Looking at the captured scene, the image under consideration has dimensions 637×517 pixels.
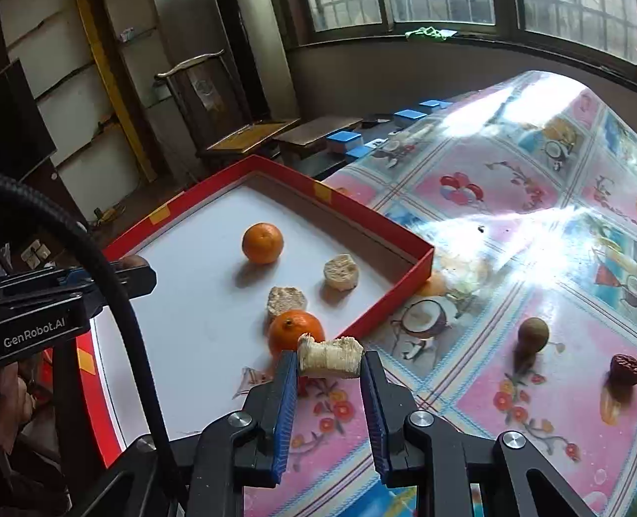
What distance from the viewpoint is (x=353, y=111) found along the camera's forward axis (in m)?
1.64

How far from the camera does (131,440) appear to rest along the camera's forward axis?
0.517 feet

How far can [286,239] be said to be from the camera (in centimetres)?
27.2

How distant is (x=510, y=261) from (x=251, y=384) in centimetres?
21.7

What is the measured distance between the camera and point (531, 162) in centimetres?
27.4

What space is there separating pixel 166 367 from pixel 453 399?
0.20 metres

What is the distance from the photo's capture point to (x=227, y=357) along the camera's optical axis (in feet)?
0.64

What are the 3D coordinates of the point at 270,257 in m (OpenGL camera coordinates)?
(-0.038, 0.001, -0.238)

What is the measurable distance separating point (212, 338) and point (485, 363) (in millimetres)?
187

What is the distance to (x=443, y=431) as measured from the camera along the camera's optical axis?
0.07 metres

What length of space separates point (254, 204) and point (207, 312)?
0.461ft

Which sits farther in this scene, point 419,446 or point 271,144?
point 271,144

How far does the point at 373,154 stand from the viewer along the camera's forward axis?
330 mm

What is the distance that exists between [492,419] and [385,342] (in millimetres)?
85

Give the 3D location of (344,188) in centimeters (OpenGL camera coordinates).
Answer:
(2.7, 7.2, -31.1)

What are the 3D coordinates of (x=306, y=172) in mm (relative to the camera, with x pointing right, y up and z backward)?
(-15, 109, -377)

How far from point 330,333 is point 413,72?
147.2cm

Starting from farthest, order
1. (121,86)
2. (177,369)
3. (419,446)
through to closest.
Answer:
(121,86), (177,369), (419,446)

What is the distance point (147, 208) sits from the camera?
1.50 meters

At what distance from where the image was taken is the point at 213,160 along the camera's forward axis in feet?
4.86

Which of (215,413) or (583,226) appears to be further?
(583,226)

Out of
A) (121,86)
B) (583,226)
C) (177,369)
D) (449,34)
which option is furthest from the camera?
(121,86)

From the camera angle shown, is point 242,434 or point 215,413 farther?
point 215,413
